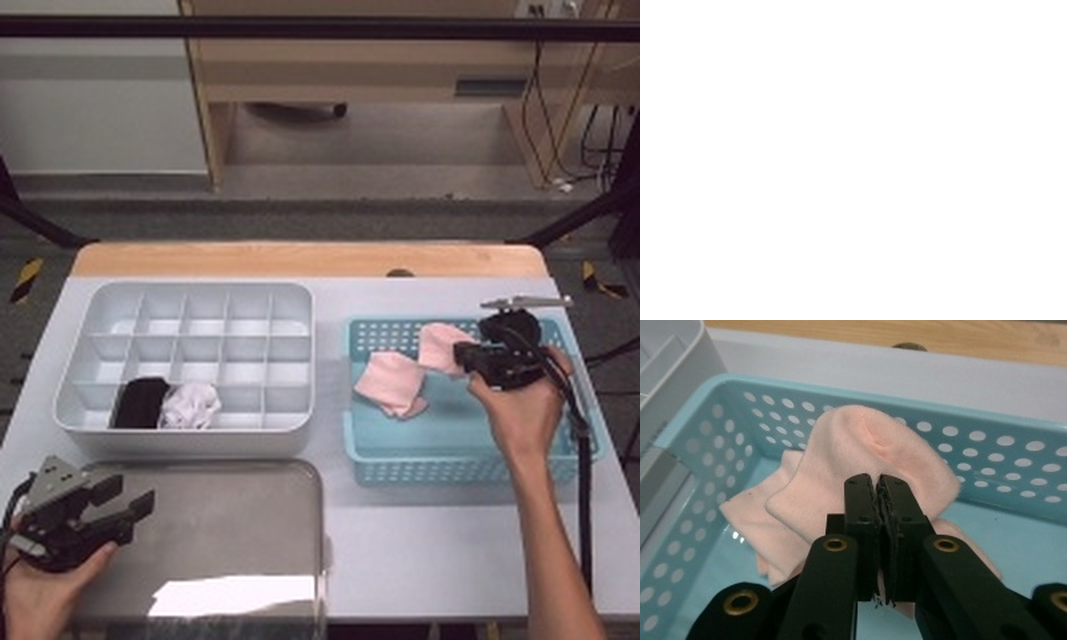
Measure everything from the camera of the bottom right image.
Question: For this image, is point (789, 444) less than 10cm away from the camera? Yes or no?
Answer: No

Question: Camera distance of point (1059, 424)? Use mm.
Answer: 147mm

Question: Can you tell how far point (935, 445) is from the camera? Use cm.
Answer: 18.1cm

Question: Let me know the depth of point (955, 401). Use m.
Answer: 0.269m

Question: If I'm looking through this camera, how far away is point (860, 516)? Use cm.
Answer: 8.2cm

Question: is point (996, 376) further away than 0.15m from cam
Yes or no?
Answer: Yes

